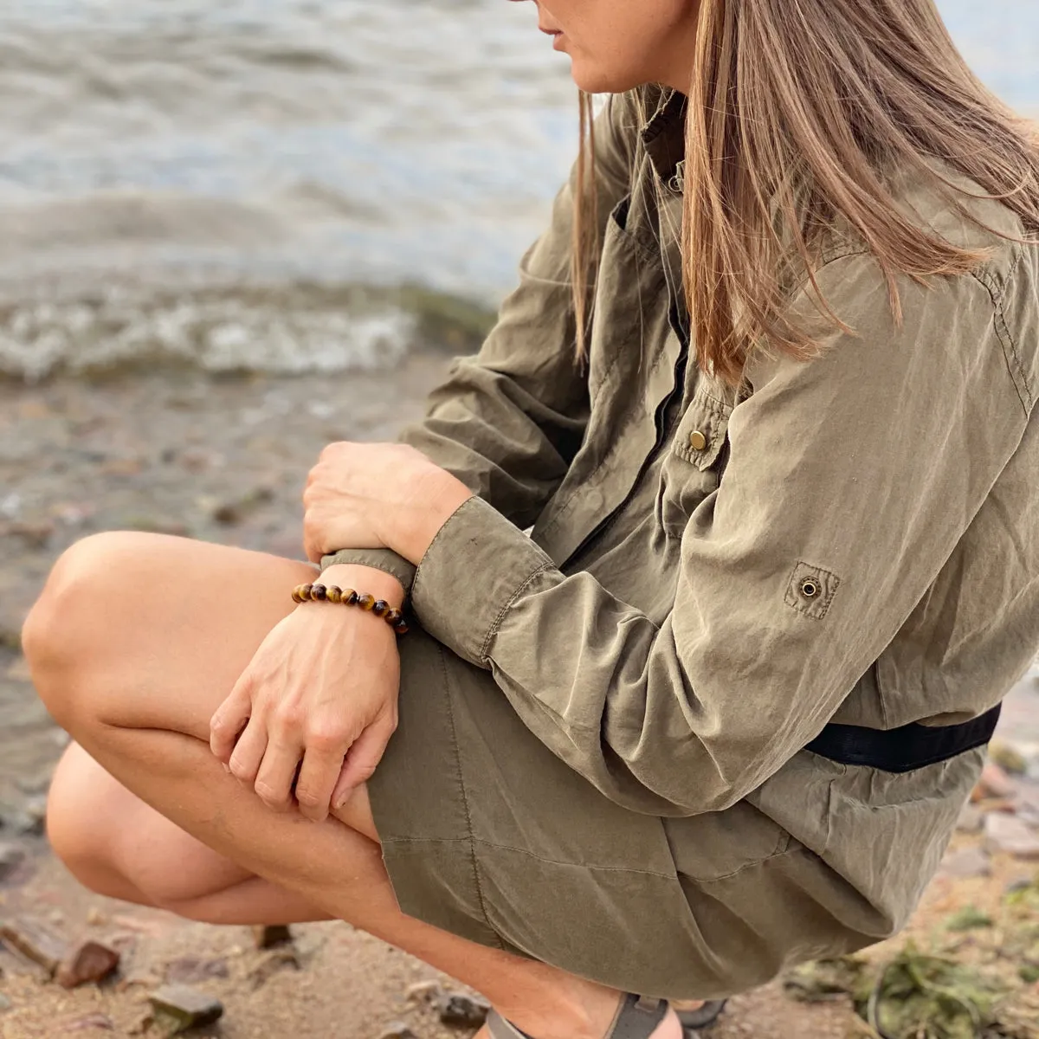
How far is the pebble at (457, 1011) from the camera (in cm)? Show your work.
Endpoints: (434, 1006), (485, 1018)
Real size: about 8.6 cm
Size in pixels = sqrt((485 - 434)^2 + (1018 - 1006)^2) = 52 px
Focal length: about 1370 px
Depth = focal length * real size / size in pixels = 1370 * 8.6 / 52 = 226.6 cm
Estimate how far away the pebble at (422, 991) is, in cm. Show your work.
Endpoints: (405, 991), (443, 992)
Real size: about 6.3 cm
Size in pixels = sqrt((443 - 405)^2 + (992 - 991)^2) = 38 px
Depth = focal length * real size / size in pixels = 1370 * 6.3 / 38 = 227.1 cm
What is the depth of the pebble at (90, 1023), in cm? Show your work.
Endpoints: (61, 1025), (112, 1021)
Real size: about 8.1 cm
Size in pixels = sqrt((112 - 61)^2 + (1025 - 1021)^2) = 51 px
Depth = focal length * real size / size in pixels = 1370 * 8.1 / 51 = 217.6 cm
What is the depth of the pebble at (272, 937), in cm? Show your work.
Endpoints: (255, 941), (292, 934)
Real size: about 6.6 cm
Size in pixels = sqrt((292 - 255)^2 + (941 - 934)^2) = 38 px
Depth = focal length * real size / size in pixels = 1370 * 6.6 / 38 = 237.9 cm
